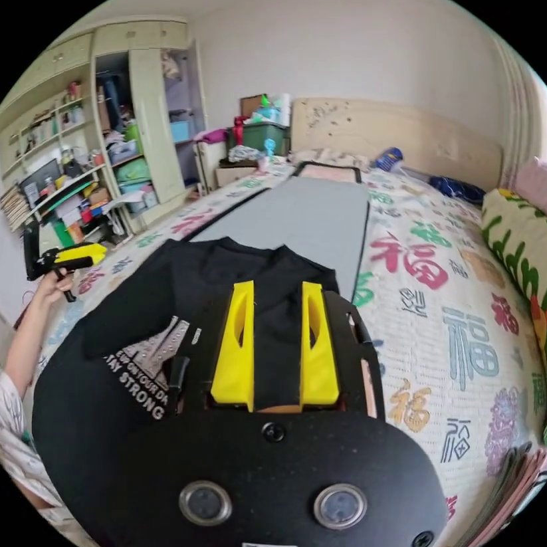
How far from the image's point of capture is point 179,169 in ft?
9.877

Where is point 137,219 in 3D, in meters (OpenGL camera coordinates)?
(-2.306, 0.952, -2.648)

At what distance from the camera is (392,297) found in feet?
1.395

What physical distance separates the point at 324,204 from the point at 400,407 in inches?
35.94

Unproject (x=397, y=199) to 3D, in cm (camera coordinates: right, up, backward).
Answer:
(81.1, 50.2, -102.6)

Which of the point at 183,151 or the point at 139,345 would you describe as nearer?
the point at 139,345

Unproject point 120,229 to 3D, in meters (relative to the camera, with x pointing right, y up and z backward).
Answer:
(-2.218, 0.680, -2.174)

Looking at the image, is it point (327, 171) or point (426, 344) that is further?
point (327, 171)

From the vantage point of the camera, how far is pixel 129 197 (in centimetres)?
193.4

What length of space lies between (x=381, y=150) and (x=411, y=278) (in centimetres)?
223.7

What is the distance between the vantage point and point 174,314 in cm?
43.1

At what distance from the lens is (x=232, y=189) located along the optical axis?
1.358 m

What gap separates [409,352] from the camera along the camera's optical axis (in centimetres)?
31.0

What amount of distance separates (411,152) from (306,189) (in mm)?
1799

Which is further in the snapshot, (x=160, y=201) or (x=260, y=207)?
(x=160, y=201)

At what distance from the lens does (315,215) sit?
0.810 metres

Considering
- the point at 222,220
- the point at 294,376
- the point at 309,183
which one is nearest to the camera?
the point at 294,376

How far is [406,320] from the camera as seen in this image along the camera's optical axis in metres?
0.369

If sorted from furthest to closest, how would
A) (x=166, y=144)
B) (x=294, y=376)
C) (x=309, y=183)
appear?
1. (x=166, y=144)
2. (x=309, y=183)
3. (x=294, y=376)

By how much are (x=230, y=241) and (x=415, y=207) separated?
1.101 m

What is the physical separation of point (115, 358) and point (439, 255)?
1.075 meters

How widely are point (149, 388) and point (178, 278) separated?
1.085ft

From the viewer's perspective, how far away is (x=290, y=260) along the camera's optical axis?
0.542 meters
